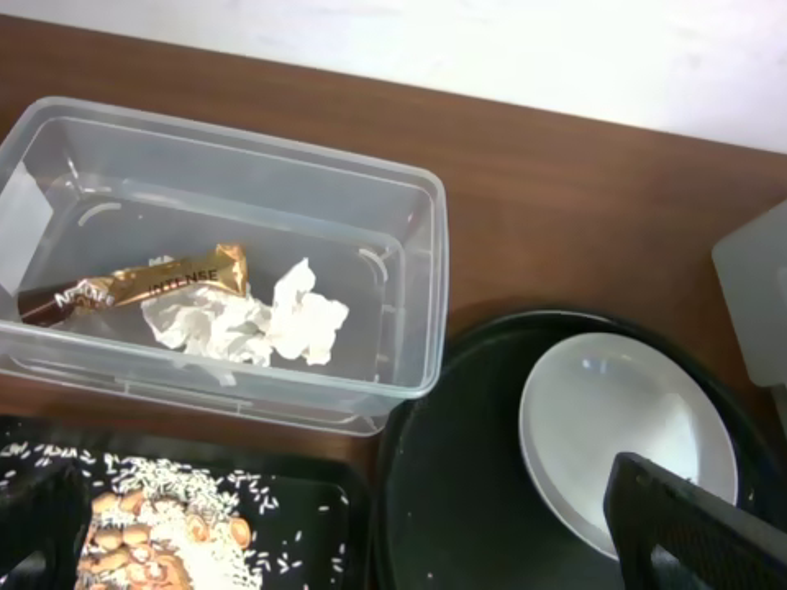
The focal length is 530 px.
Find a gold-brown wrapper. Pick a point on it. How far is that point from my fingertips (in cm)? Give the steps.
Where the fingertips would meet: pixel (346, 484), depth ~ 9.5 cm
Gold-brown wrapper: pixel (94, 294), depth ~ 39.4 cm
Ahead = object depth - fingertip depth = 39.4 - 9.5 = 29.9 cm
Right of the fingertips ~ -19.0 cm
Down from the fingertips ~ -3.5 cm
Total distance = sqrt(ahead**2 + right**2 + down**2) = sqrt(29.9**2 + (-19.0)**2 + (-3.5)**2) = 35.6 cm
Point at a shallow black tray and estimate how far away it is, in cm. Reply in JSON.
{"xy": [312, 482], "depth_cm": 39.4}
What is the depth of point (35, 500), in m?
0.079
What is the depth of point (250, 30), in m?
0.572
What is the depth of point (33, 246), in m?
0.415
